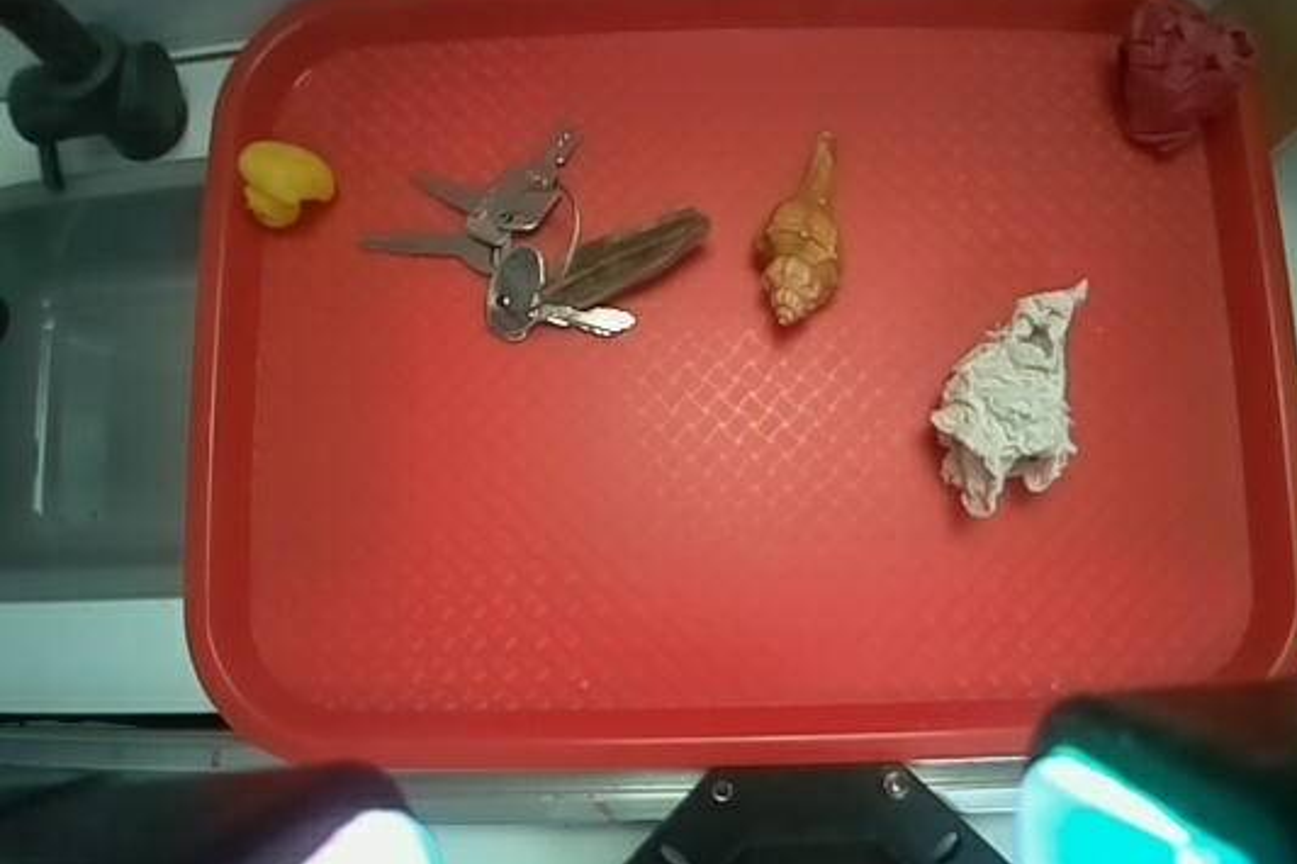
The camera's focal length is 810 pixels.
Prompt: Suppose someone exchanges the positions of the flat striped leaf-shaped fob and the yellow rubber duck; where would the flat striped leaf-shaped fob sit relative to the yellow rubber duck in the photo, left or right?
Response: left

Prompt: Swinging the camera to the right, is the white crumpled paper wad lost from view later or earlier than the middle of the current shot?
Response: later

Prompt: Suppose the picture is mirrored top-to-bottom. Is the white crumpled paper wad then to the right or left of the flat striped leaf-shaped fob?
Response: right

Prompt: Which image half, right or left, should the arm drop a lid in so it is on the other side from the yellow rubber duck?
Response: right

